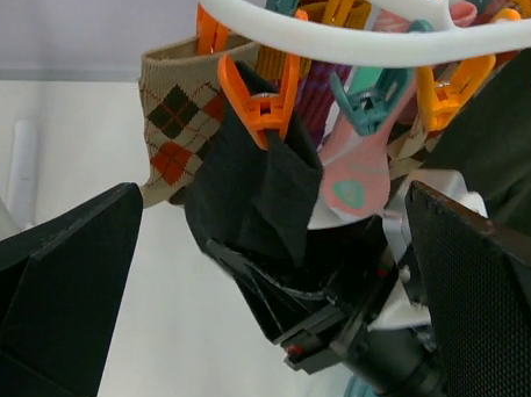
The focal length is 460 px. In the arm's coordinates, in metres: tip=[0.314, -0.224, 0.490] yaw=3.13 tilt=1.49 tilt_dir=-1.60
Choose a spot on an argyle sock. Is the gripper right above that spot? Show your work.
Argyle sock: at (179, 123)
Spot straight below the gripper: (194, 379)
Gap right in the picture: about -0.038 m
Gap up in the picture: about 0.103 m
Picture right, in the arm's axes = (cos(yaw), sin(yaw)) = (cos(3.13), sin(3.13)) = (-1.000, 0.012)
Picture up, in the arm's axes = (-sin(yaw), cos(yaw)) = (-0.012, -1.000)
Move = gap right * picture right + gap up * picture up = -0.038 * (-1.000, 0.012) + 0.103 * (-0.012, -1.000) = (0.037, -0.103) m
New position = tip + move = (0.314, -0.224) + (0.037, -0.103) = (0.351, -0.327) m
Distance to move = sqrt(0.037^2 + (-0.103)^2) = 0.109 m
Lined up (within 0.02 m)? 0.109 >= 0.02, so no
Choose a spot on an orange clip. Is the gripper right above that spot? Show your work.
Orange clip: at (260, 106)
Spot straight below the gripper: (194, 379)
Gap right in the picture: about 0.002 m
Gap up in the picture: about 0.066 m
Picture right, in the arm's axes = (cos(yaw), sin(yaw)) = (cos(3.13), sin(3.13)) = (-1.000, 0.012)
Picture up, in the arm's axes = (-sin(yaw), cos(yaw)) = (-0.012, -1.000)
Move = gap right * picture right + gap up * picture up = 0.002 * (-1.000, 0.012) + 0.066 * (-0.012, -1.000) = (-0.003, -0.066) m
New position = tip + move = (0.314, -0.224) + (-0.003, -0.066) = (0.311, -0.290) m
Distance to move = sqrt((-0.003)^2 + (-0.066)^2) = 0.066 m
Lined up (within 0.02 m)? 0.066 >= 0.02, so no
